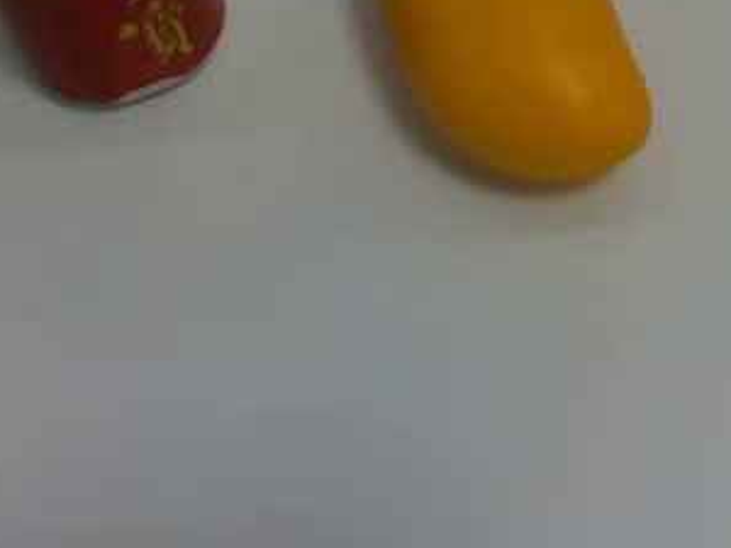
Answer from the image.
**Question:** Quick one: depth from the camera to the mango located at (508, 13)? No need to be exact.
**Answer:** 39 cm

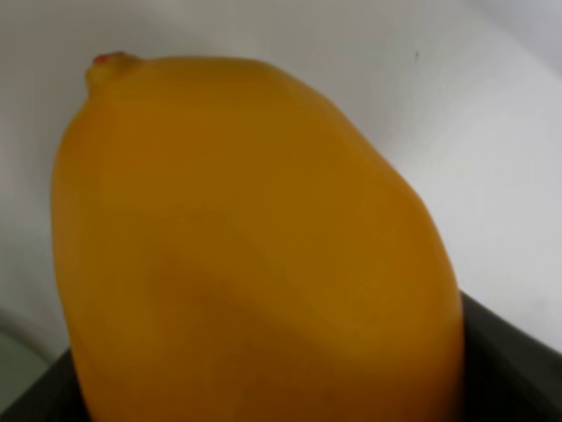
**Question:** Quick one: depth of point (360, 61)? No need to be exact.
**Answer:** 13 cm

